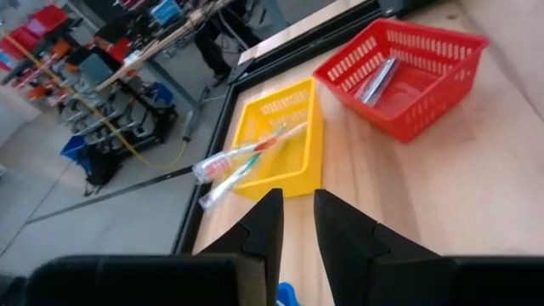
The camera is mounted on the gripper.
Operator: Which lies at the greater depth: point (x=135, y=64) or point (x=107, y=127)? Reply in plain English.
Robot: In this photo, of point (x=135, y=64) and point (x=107, y=127), the more distant one is point (x=107, y=127).
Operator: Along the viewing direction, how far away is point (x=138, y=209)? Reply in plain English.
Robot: From the lens, point (x=138, y=209) is about 2.29 metres away.
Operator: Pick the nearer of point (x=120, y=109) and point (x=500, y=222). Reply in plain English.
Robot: Of point (x=120, y=109) and point (x=500, y=222), the one in front from the camera's view is point (x=500, y=222).
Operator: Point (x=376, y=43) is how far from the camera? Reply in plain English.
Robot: The image puts point (x=376, y=43) at a depth of 0.36 metres.
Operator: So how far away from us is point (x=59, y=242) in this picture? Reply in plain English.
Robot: From the lens, point (x=59, y=242) is about 2.75 metres away.
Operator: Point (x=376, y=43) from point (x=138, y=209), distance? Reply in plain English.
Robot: The distance from point (x=376, y=43) to point (x=138, y=209) is 2.38 metres.
